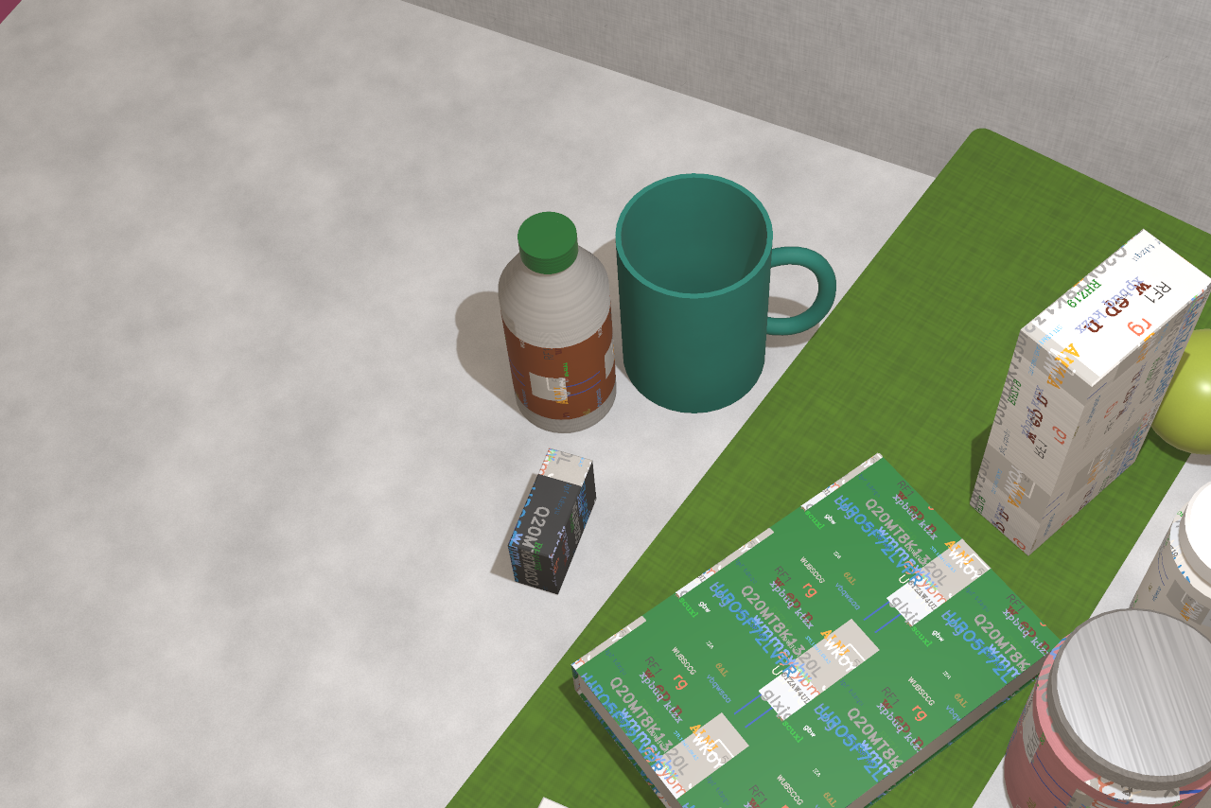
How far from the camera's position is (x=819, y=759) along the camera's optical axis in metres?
0.80

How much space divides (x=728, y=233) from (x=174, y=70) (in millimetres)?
419

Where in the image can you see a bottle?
(558,327)

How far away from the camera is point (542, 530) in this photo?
0.86m

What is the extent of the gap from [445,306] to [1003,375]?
0.33 m

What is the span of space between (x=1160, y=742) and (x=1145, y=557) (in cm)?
19.3

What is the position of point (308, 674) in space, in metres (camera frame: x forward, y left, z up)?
(0.876, 0.156, -0.142)

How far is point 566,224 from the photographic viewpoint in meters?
0.84

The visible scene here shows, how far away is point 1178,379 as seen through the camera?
2.896 ft

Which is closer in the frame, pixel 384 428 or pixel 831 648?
pixel 831 648

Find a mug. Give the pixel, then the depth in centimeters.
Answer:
[703,256], 95.7 centimeters

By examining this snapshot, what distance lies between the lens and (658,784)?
2.704 ft

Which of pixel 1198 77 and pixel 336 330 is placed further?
pixel 1198 77

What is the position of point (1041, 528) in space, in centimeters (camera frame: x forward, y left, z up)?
(87.0, -22.7, -6.5)

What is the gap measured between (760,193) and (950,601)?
308 millimetres

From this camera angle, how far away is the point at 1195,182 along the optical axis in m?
1.27

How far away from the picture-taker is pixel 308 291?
3.309 feet

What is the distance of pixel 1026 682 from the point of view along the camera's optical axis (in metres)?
0.85

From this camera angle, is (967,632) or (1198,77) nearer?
(967,632)
